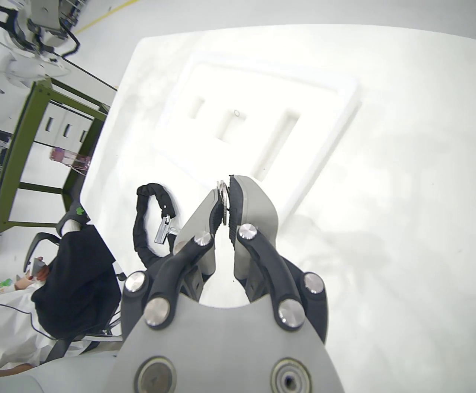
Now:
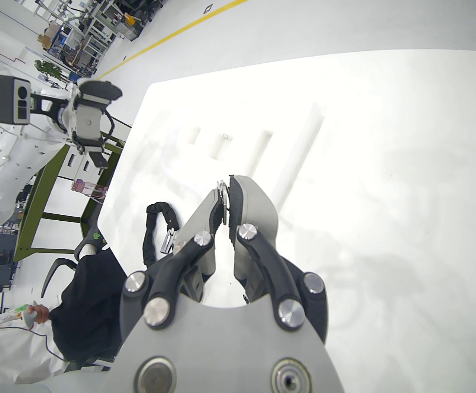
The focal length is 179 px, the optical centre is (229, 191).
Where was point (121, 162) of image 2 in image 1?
[105, 132]
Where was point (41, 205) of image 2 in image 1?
[17, 174]
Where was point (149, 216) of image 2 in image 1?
[140, 198]
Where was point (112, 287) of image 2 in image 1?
[98, 266]
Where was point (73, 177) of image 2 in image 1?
[52, 143]
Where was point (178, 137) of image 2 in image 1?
[176, 108]
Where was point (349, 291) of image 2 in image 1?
[368, 304]
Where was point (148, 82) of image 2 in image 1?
[136, 38]
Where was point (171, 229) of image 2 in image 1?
[167, 216]
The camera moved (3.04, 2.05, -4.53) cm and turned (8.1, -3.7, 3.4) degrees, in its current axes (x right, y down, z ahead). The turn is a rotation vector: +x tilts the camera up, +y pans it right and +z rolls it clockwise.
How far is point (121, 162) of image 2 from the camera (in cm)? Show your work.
In image 1: (105, 132)
Lens distortion: small
Corrected for the turn = (105, 132) rotated by (-8.1, 3.7, -3.4) degrees = (123, 167)
Parallax in y = 167 − 162 = 5 px, too small to triangulate
Depth by eye ≈ 68.3 cm
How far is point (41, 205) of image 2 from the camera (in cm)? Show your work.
In image 1: (17, 174)
Lens distortion: too large to triangulate
Depth by eye ≈ 81.8 cm
